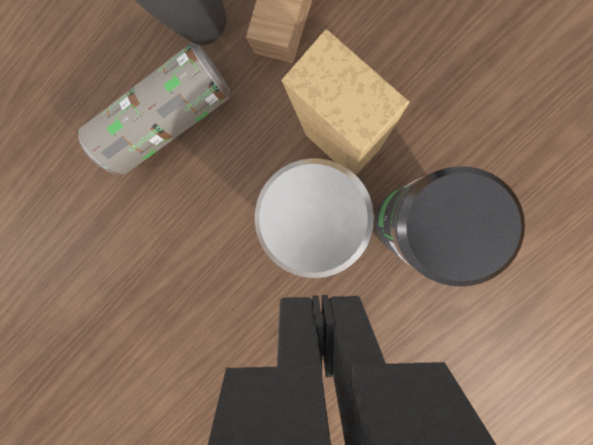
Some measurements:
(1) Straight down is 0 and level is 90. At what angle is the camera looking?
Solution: 8 degrees
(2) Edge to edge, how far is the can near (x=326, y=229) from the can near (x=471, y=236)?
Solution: 12 millimeters
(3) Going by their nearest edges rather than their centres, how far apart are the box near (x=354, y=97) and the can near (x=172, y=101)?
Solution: 75 millimeters
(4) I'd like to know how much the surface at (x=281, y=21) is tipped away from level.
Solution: 0 degrees
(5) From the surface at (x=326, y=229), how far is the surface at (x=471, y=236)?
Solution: 78 millimeters
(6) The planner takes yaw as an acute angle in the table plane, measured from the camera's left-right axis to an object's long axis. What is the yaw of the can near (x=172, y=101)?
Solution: 33 degrees
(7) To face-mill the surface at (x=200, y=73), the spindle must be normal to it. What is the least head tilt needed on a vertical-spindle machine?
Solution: 24 degrees
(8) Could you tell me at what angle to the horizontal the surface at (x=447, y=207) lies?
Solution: 0 degrees
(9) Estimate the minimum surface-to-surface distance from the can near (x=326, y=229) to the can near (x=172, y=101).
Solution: 99 millimeters
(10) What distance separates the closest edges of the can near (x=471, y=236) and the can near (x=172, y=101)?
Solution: 167 millimeters
